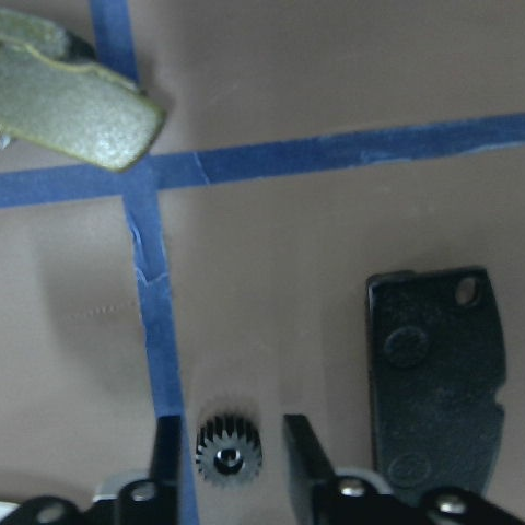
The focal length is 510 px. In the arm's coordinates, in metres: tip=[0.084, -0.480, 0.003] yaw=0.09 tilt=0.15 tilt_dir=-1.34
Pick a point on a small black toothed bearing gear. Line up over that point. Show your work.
Small black toothed bearing gear: at (229, 448)
Going straight down, the gripper lands at: (231, 446)
Offset right in the image ≈ -0.001 m
Offset up in the image ≈ -0.001 m
Image right, in the arm's axes = (cos(yaw), sin(yaw)) = (cos(0.09), sin(0.09)) = (0.996, 0.090)
Image up, in the arm's axes = (-sin(yaw), cos(yaw)) = (-0.090, 0.996)
Move = offset right × image right + offset up × image up = -0.001 × (0.996, 0.090) + (-0.001) × (-0.090, 0.996) = (-0.001, -0.001) m
Goal = tip + move = (0.084, -0.480) + (-0.001, -0.001) = (0.083, -0.481) m
Distance to move = √((-0.001)² + (-0.001)²) = 0.001 m
Lined up already (within 0.02 m)? 0.001 < 0.02, so yes
